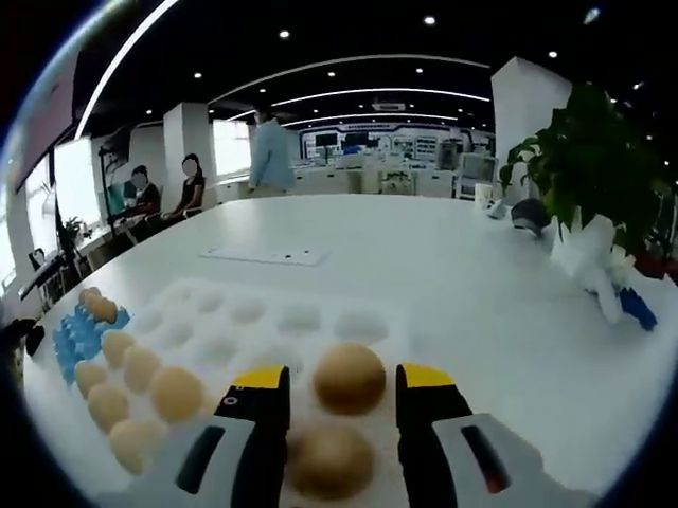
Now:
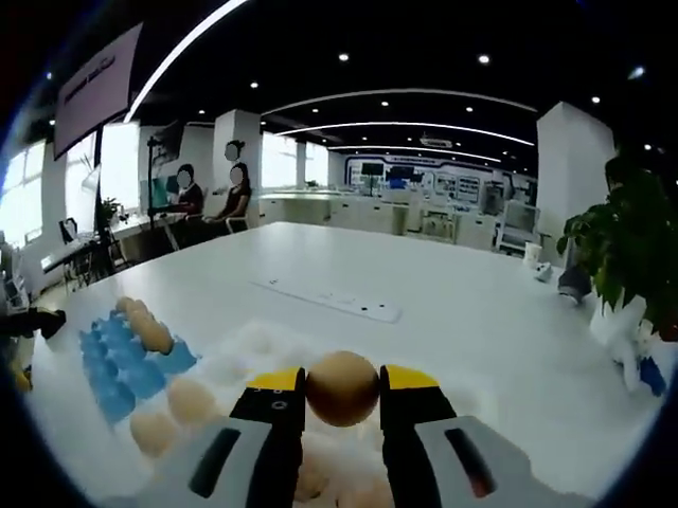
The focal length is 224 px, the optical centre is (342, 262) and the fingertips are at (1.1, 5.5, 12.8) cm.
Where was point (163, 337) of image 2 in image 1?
[109, 309]
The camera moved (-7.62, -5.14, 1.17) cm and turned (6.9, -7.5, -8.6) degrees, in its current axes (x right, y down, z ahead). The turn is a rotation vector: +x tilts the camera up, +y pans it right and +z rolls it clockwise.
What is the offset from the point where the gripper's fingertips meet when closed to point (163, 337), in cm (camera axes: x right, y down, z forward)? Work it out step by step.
Match in image 1: (109, 309)
Lens distortion: too large to triangulate
Estimated depth ~ 19.2 cm
Right of the camera ~ -21.3 cm
Down from the camera ~ 8.9 cm
From the fingertips = (right, down, depth) - fingertips = (-21.3, 8.9, 19.2) - (1.1, 5.5, 12.8) = (-22.4, 3.4, 6.4) cm
If I closed now, would that point be between the fingertips? no
